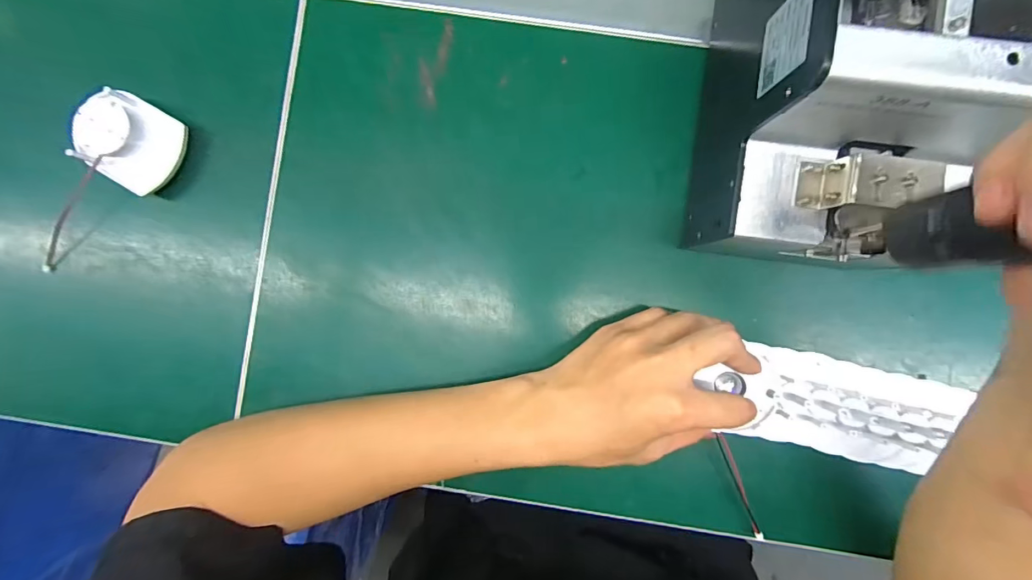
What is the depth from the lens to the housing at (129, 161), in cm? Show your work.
Edges: (88, 97), (53, 271)
Actual span across the view: about 12.9 cm
Span in pixels = sqrt((88 - 53)^2 + (271 - 97)^2) = 177 px
Focal length: about 440 px
Distance from the camera = focal length * actual span / span in pixels = 440 * 12.9 / 177 = 32.1 cm
